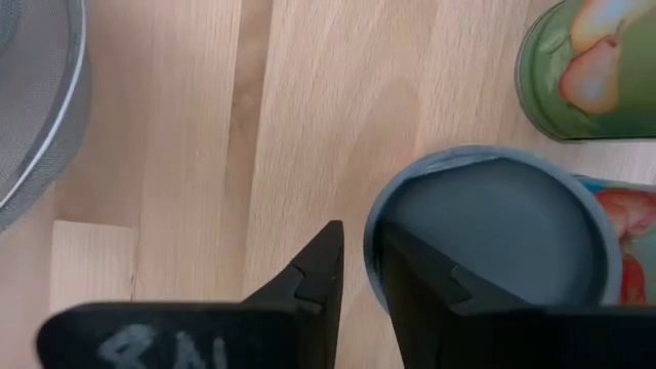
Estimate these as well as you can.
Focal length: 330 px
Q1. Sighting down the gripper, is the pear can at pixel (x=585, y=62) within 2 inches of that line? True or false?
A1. False.

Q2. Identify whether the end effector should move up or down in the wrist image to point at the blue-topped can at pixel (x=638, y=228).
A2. up

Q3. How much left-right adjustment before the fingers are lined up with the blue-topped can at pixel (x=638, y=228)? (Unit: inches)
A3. right 3.1

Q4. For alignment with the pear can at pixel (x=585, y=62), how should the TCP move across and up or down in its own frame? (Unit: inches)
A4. right 3.2 and up 2.2

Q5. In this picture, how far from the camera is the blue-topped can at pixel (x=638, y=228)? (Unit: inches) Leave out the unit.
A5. 3.7

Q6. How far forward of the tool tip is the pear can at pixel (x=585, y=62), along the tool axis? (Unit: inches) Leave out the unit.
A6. 1.2

